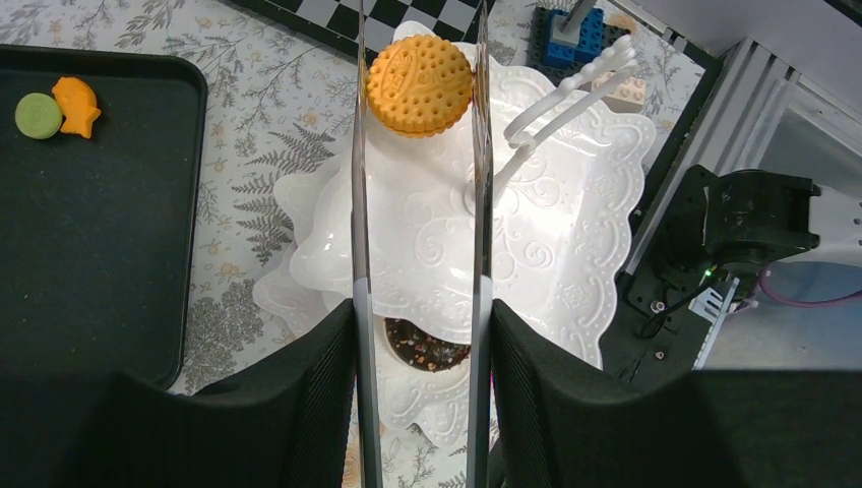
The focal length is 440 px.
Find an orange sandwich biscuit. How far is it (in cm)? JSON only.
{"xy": [419, 84], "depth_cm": 17.9}
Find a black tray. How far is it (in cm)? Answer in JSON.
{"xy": [102, 224], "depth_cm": 43.0}
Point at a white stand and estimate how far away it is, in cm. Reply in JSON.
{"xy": [569, 234], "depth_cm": 21.8}
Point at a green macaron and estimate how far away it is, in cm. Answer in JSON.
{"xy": [39, 115], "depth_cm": 42.7}
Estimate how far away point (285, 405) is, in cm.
6.7
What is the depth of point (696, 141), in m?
0.542
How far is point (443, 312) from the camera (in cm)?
19.8
